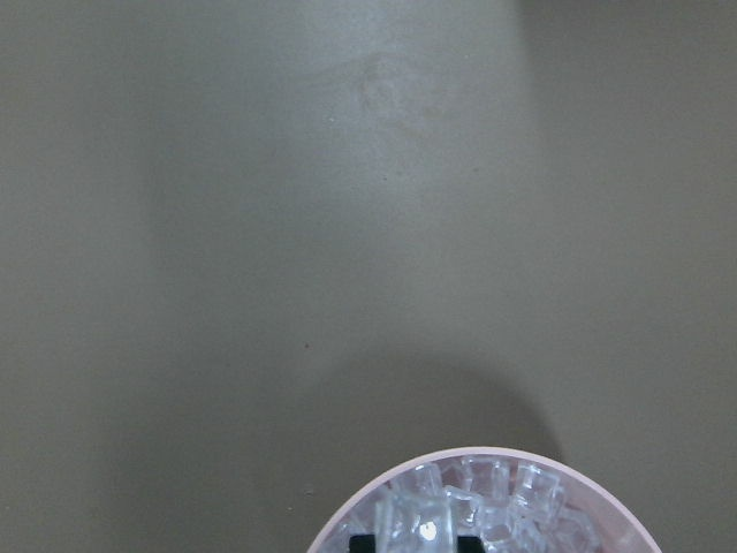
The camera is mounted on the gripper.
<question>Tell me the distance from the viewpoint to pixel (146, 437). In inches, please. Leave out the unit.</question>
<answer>13.8</answer>
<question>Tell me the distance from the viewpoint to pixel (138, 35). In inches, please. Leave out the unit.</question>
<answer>15.5</answer>
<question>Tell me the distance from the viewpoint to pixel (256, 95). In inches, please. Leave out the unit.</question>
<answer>15.3</answer>
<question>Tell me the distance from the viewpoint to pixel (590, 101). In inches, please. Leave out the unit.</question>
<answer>15.4</answer>
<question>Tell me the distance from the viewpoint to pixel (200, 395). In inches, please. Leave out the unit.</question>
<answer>14.0</answer>
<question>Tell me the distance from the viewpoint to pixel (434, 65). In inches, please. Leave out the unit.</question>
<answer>15.5</answer>
